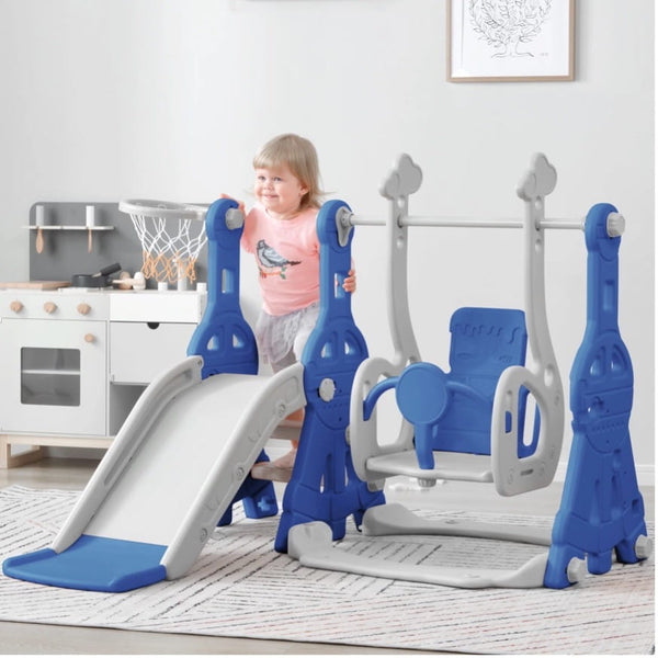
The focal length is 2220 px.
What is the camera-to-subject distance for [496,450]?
501 cm

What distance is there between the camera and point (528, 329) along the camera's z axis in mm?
5313

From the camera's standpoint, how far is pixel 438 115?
298 inches

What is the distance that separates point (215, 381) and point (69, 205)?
2.60m

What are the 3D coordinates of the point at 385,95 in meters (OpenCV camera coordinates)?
(0.19, -0.80, 7.65)

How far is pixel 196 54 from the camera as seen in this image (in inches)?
313

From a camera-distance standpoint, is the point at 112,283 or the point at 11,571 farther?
the point at 112,283

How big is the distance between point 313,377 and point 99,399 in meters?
2.13

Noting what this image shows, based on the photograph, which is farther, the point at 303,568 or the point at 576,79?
the point at 576,79

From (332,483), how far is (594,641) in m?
1.54

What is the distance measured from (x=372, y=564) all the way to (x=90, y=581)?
0.68 metres

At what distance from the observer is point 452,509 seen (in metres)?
6.66

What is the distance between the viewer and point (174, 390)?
5.67 m

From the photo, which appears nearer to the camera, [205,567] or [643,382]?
[205,567]

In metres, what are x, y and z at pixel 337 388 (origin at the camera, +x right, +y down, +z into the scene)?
(0.02, 0.15, 5.73)

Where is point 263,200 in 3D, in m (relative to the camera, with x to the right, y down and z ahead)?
(-0.18, -0.35, 6.10)

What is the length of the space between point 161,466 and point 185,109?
2.85 meters

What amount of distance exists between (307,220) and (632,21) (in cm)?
173

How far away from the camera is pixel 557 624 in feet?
14.5

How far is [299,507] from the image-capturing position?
5.48 metres

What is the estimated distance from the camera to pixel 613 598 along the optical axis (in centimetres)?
478
